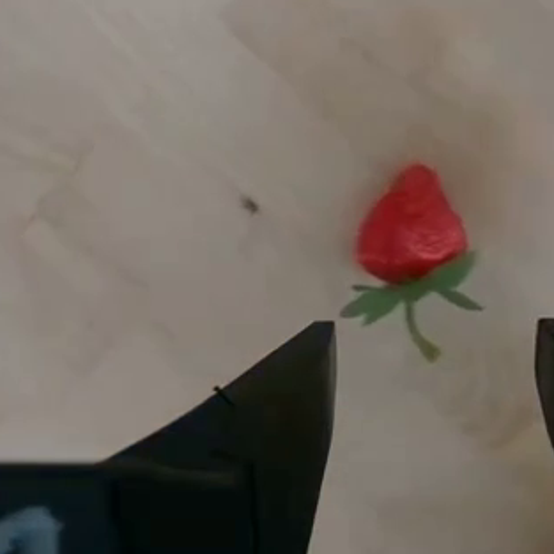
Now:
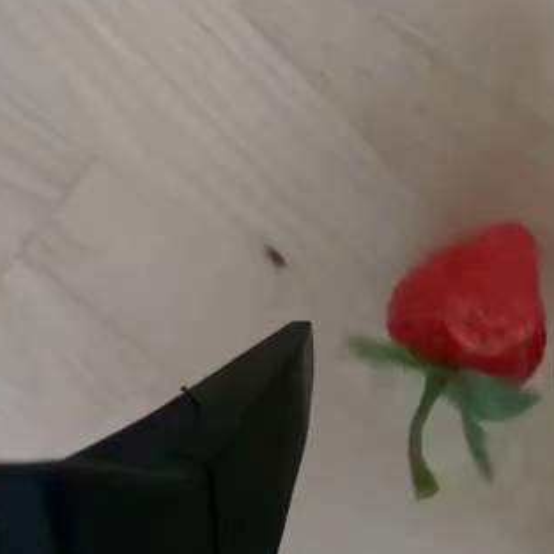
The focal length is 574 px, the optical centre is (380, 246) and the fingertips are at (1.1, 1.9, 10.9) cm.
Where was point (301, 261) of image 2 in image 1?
[271, 207]
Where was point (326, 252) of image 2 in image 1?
[289, 198]
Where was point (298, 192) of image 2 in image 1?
[267, 152]
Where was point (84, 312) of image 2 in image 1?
[93, 261]
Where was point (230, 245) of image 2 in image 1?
[214, 199]
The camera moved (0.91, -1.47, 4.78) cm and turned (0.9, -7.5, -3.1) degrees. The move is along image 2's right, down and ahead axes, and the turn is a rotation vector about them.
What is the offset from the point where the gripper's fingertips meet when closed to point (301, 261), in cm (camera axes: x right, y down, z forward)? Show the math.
In image 1: (271, 207)
Lens distortion: small
With the camera's turn undone = (271, 207) rotated by (-0.9, 7.5, 3.1) degrees = (349, 213)
Parallax in x = 349 − 301 = 48 px
Pixels from centre = 349 − 380 = -31 px
Depth = (focal length × move right − pixels from centre × move ahead) / parallax = (574 × 0.91 − (-31) × 4.78) / 48 = (522.34 − (-148.18)) / 48 = 670.52 / 48 = 14.0 cm
Right of the camera = (x − centre x) × depth / focal length = (301 − 380) × 14.0 / 574 = -1.9 cm
Down from the camera = (y − centre y) × depth / focal length = (261 − 246) × 14.0 / 574 = 0.4 cm
Offset = (right, down, depth) − fingertips = (-1.9, 0.4, 14.0) − (1.1, 1.9, 10.9) = (-3.0, -1.5, 3.1) cm
Between the fingers? no
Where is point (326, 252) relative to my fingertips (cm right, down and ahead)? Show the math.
In image 1: (289, 198)
Lens distortion: small
With the camera's turn undone = (289, 198) rotated by (-0.9, 7.5, 3.1) degrees = (367, 205)
Parallax in y = 205 − 252 = -47 px
Pixels from centre = 205 − 246 = -41 px
Depth = (focal length × move down − pixels from centre × move ahead) / parallax = (574 × (-1.47) − (-41) × 4.78) / (-47) = (-843.78 − (-195.98)) / (-47) = -647.8 / (-47) = 13.8 cm
Right of the camera = (x − centre x) × depth / focal length = (326 − 380) × 13.8 / 574 = -1.3 cm
Down from the camera = (y − centre y) × depth / focal length = (252 − 246) × 13.8 / 574 = 0.1 cm
Offset = (right, down, depth) − fingertips = (-1.3, 0.1, 13.8) − (1.1, 1.9, 10.9) = (-2.4, -1.8, 2.9) cm
Between the fingers? no
